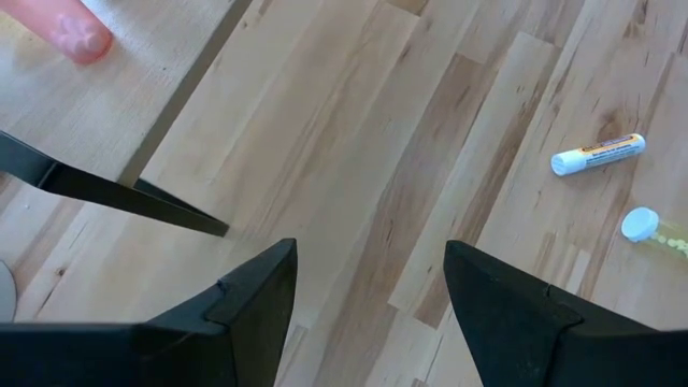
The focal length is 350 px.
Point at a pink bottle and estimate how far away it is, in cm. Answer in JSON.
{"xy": [60, 20], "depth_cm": 14.6}
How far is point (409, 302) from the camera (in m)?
0.276
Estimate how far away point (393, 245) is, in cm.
28.5
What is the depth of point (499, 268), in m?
0.084
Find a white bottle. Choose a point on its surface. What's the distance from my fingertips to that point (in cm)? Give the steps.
Where the fingertips would meet: pixel (378, 257), depth ≈ 11.0 cm
White bottle: pixel (574, 160), depth ≈ 28.1 cm
Ahead = object depth − fingertip depth = 28.1 − 11.0 = 17.1 cm
Right of the fingertips ≈ 17.6 cm
Down from the fingertips ≈ -4.8 cm
Distance = √(ahead² + right² + down²) = √(17.1² + 17.6² + (-4.8)²) = 25.0 cm
